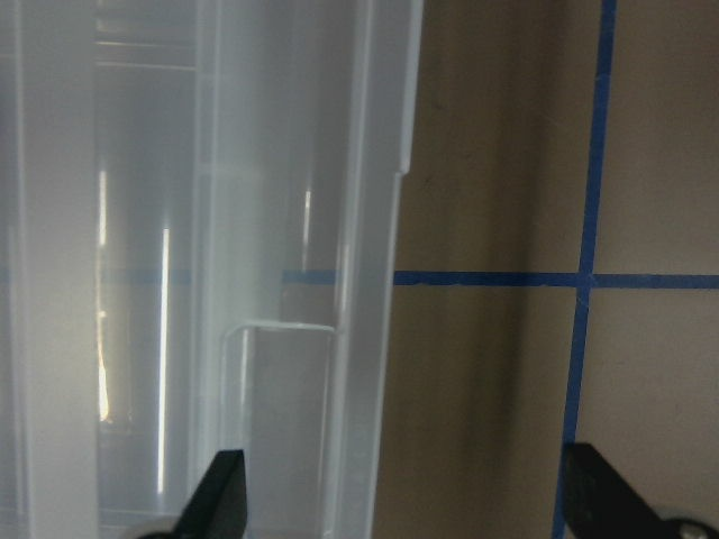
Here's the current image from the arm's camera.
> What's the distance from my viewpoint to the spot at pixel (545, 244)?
About 35.8 centimeters.
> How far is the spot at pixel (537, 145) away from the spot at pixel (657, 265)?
About 12.2 centimeters.
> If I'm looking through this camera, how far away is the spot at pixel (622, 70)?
About 34.1 centimeters.
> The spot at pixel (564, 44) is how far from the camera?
About 33.7 centimeters.
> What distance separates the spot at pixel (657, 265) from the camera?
About 36.3 centimeters.
